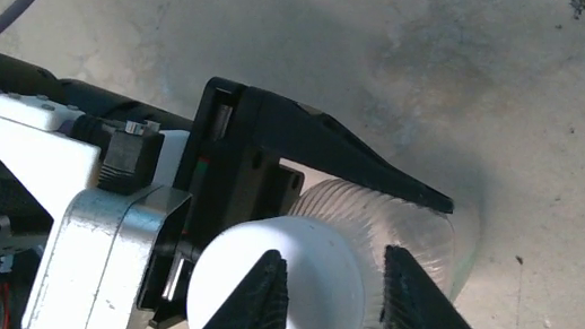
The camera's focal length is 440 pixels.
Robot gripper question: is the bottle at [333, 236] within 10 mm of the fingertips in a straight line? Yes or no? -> no
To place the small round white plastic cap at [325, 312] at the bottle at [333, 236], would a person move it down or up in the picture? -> up
